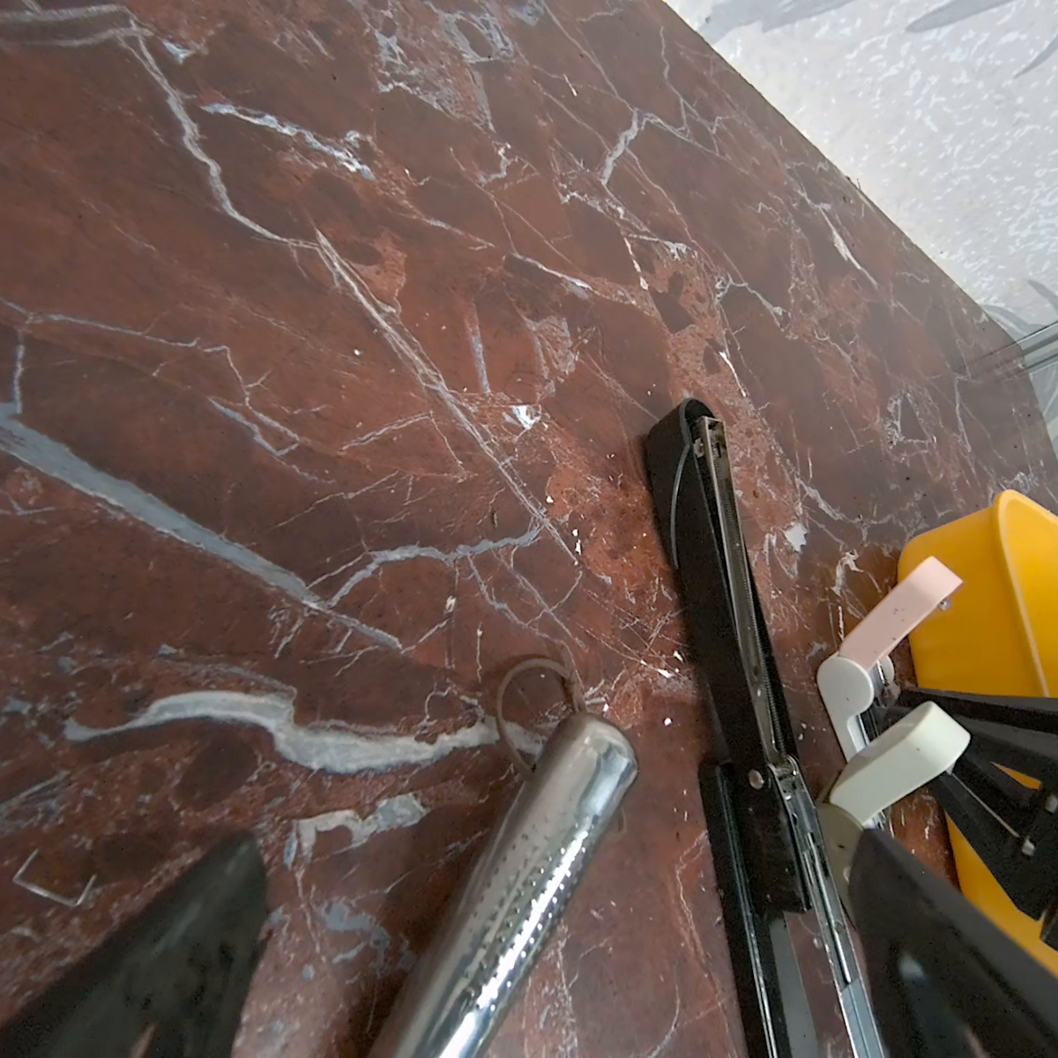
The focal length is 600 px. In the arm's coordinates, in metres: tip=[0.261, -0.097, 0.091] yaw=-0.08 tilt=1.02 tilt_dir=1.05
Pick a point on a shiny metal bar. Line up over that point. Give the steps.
Shiny metal bar: pixel (509, 905)
Where the gripper would land: (366, 845)
Gap right in the picture ≈ 0.027 m
Gap up in the picture ≈ -0.012 m
Picture right, in the arm's axes = (cos(yaw), sin(yaw)) = (cos(-0.08), sin(-0.08)) = (0.997, -0.080)
Picture up, in the arm's axes = (-sin(yaw), cos(yaw)) = (0.080, 0.997)
Move = gap right · picture right + gap up · picture up = 0.027 · (0.997, -0.080) + (-0.012) · (0.080, 0.997) = (0.026, -0.014) m
New position = tip + move = (0.261, -0.097) + (0.026, -0.014) = (0.287, -0.111) m
Length of the move = √(0.026² + (-0.014)²) = 0.030 m
Lined up to begin with (within 0.02 m)? 0.030 ≥ 0.02, so no
